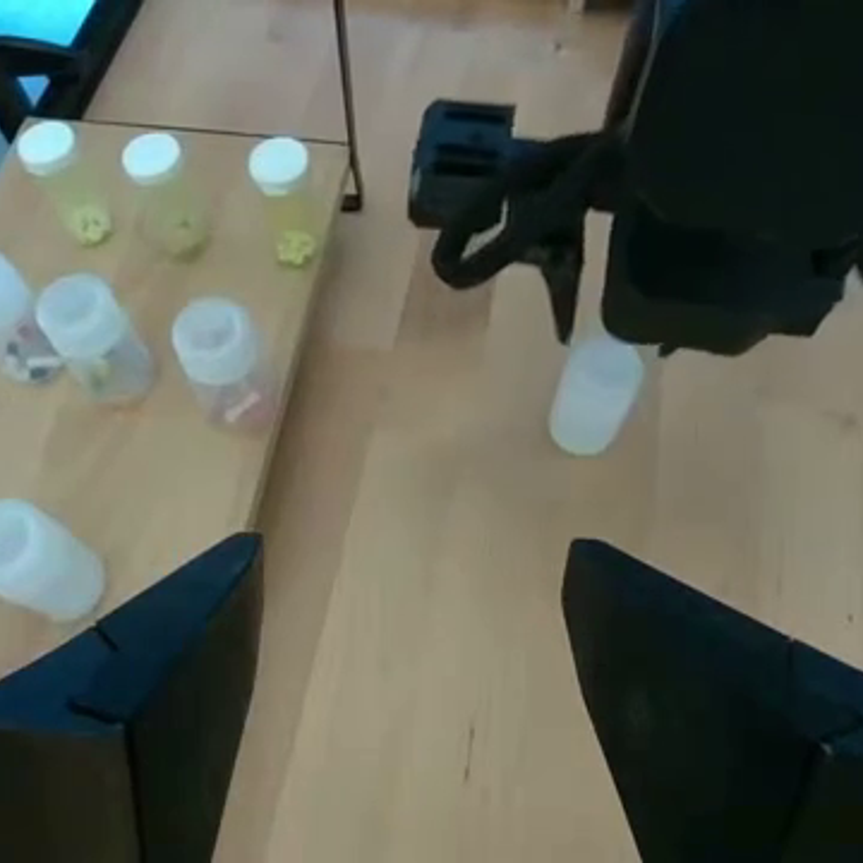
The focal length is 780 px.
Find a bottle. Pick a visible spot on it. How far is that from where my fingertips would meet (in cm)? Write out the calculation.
Where the fingertips would meet: pixel (419, 574), depth ≈ 11.0 cm
Bottle: pixel (598, 396), depth ≈ 34.1 cm
Forward = object depth - fingertip depth = 34.1 - 11.0 = 23.1 cm
Right of the fingertips ≈ 10.0 cm
Down from the fingertips ≈ -3.8 cm
Straight-line distance = √(forward² + right² + down²) = √(23.1² + 10.0² + (-3.8)²) = 25.5 cm
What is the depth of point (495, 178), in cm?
26.3
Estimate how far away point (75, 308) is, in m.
0.317
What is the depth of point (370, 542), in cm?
37.5
